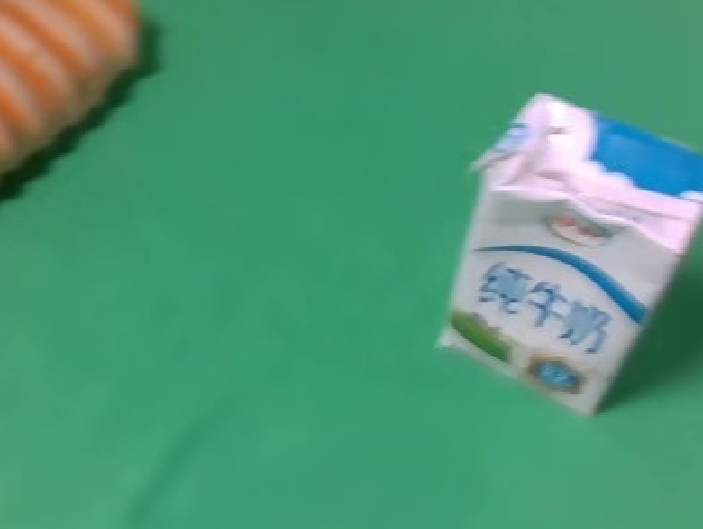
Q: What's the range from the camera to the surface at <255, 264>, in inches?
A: 17.0 in
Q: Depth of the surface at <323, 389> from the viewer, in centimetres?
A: 40.3 cm
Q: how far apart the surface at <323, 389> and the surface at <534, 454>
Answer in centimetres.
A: 8.0 cm
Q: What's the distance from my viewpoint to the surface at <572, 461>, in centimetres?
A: 39.5 cm
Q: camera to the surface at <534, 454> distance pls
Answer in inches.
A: 15.6 in
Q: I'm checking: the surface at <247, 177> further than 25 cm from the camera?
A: yes
